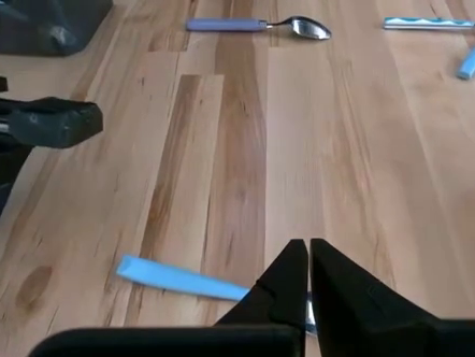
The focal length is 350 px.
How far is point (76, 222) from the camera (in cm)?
25.9
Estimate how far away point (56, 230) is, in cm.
25.5
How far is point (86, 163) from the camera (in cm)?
29.0
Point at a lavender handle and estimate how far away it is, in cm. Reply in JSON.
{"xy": [198, 25], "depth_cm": 39.6}
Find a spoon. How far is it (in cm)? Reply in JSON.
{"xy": [307, 28], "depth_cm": 38.6}
